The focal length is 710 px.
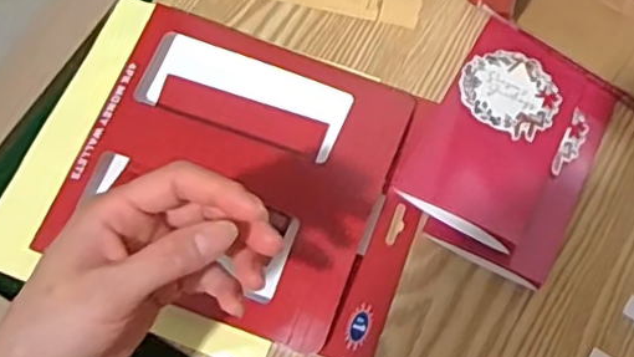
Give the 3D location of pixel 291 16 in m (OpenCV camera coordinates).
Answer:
(-0.018, -0.120, 0.523)

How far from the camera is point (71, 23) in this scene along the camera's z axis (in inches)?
20.44

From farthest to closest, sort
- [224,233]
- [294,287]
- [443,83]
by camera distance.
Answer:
[443,83] > [294,287] > [224,233]

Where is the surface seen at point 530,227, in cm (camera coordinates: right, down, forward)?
(13.8, 3.1, 45.4)

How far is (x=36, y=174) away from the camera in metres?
0.481

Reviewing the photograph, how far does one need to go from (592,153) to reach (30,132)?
384mm

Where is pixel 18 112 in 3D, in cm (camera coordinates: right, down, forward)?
(-20.4, -4.6, 50.2)

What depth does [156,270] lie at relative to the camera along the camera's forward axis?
291mm

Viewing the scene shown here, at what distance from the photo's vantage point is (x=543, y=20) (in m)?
0.507

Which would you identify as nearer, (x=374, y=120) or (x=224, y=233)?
(x=224, y=233)

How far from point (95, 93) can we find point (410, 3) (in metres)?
0.235

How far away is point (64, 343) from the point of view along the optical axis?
0.289 m

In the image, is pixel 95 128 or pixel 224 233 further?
pixel 95 128

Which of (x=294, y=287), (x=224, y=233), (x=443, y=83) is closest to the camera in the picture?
(x=224, y=233)

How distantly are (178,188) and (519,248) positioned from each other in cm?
24.0

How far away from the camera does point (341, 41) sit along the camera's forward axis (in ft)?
1.694

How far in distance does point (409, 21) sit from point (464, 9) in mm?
42

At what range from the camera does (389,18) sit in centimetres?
52.0

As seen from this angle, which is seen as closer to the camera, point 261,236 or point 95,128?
point 261,236

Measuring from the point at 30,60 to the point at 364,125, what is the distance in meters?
0.240

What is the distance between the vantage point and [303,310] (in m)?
0.436

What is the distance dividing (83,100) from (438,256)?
26.3 cm

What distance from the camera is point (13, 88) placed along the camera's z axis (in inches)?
19.89
